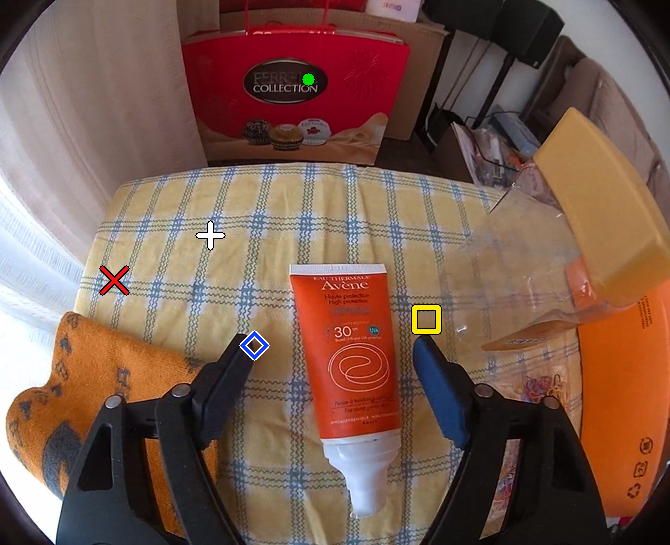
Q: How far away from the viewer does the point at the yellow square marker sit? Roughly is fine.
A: 14 centimetres
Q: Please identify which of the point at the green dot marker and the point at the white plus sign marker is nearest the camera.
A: The point at the white plus sign marker
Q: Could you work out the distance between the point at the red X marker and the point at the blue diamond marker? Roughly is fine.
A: 11 centimetres
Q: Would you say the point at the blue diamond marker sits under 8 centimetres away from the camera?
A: No
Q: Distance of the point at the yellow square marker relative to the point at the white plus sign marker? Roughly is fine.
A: 14 centimetres
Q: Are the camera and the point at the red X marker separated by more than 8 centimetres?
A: Yes
